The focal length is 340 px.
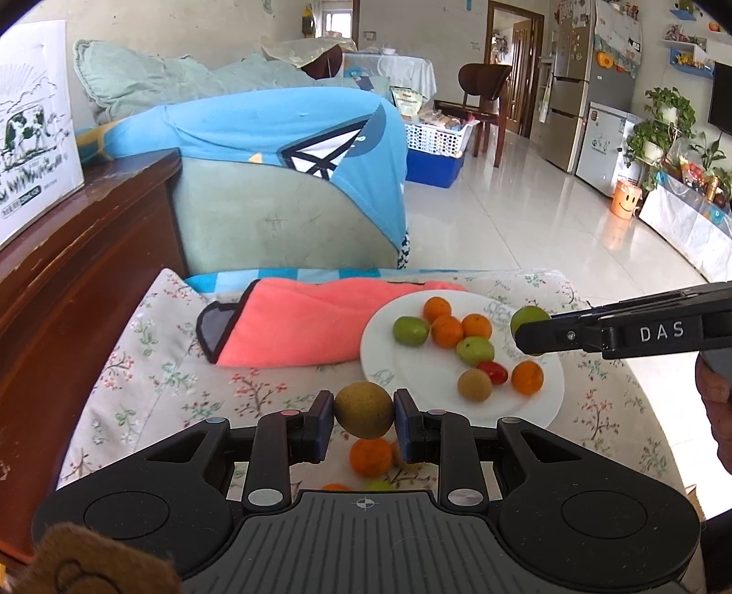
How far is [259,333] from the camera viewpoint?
0.311 m

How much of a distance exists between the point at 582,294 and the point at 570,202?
120.0 cm

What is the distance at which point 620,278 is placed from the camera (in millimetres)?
1167

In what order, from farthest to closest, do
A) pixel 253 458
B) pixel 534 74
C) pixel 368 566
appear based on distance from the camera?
pixel 534 74, pixel 253 458, pixel 368 566

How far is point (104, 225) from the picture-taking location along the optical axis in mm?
237

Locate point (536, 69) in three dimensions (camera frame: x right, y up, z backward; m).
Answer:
(2.202, 3.193, -3.153)

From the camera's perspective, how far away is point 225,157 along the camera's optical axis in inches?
14.59

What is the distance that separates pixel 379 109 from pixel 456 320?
259 millimetres

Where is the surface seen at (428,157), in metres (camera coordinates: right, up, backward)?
(0.327, 0.838, -1.654)

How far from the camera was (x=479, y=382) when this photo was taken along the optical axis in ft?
0.908

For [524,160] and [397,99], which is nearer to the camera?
[397,99]

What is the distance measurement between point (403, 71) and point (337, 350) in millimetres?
2372

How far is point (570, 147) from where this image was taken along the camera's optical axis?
237.3 centimetres

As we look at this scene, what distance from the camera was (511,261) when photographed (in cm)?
116.9

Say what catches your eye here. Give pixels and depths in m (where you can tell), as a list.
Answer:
- white plate [389,361]: 0.313 m
- pink folded cloth [307,325]: 0.329 m
- blue-covered sofa [284,174]: 0.391 m
- brown round fruit [364,410]: 0.137 m
- dark wooden cabinet [69,256]

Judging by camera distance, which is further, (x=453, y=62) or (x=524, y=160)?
(x=453, y=62)

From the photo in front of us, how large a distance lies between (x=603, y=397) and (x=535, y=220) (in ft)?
4.858

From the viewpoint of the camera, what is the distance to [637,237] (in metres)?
1.575
